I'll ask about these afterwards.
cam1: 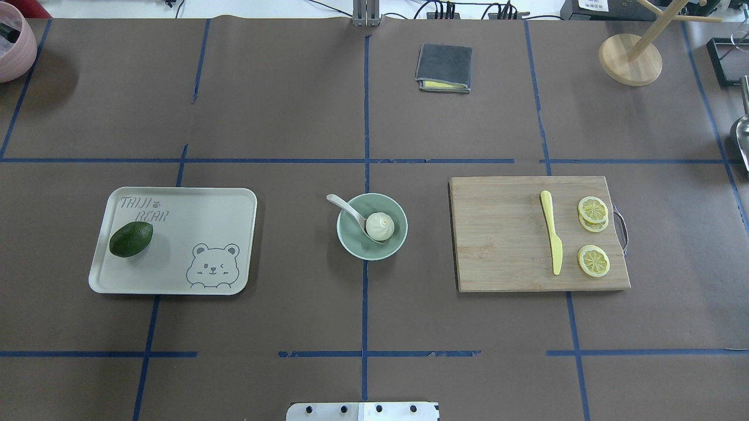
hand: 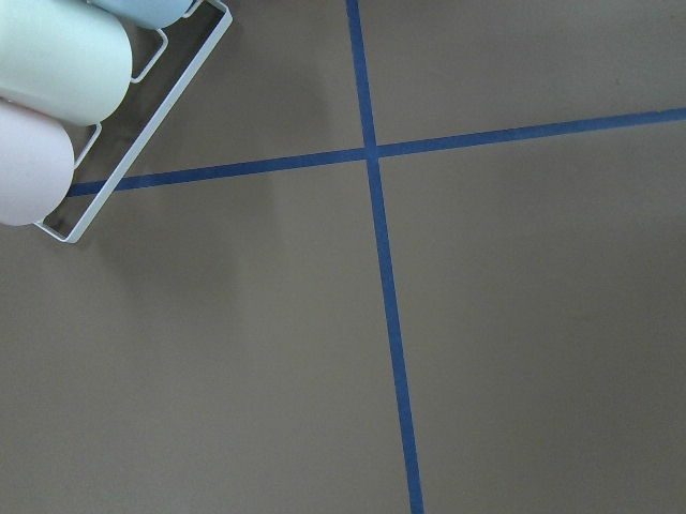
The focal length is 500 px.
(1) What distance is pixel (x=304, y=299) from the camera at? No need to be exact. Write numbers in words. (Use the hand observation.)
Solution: Thirty-nine centimetres
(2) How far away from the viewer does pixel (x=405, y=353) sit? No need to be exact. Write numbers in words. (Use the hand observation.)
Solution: Thirty-nine centimetres
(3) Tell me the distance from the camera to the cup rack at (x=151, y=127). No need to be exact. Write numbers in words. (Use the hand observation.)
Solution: Forty centimetres
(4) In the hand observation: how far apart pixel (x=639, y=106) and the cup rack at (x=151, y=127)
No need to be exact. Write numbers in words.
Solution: Thirty-nine centimetres
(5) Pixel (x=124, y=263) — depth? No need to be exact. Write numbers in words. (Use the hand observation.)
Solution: Forty centimetres
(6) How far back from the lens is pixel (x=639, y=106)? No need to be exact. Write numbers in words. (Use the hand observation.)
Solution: Forty centimetres
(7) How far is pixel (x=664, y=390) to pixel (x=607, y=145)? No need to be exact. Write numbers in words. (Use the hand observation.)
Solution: Twenty centimetres
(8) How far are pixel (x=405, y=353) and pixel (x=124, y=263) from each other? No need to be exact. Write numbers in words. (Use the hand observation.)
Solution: Twenty-three centimetres
